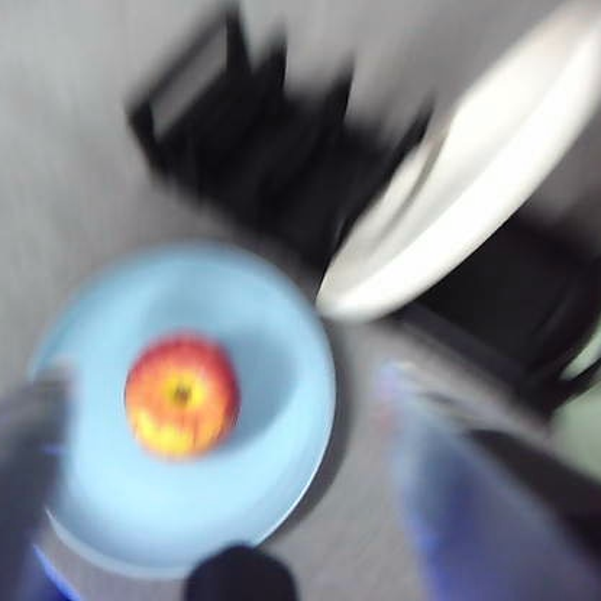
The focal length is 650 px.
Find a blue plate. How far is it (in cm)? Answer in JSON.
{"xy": [262, 485], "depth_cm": 38.7}
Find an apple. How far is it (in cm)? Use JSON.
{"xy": [180, 396], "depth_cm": 36.1}
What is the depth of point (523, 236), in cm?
43.3
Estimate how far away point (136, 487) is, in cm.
39.9
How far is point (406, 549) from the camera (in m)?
0.369
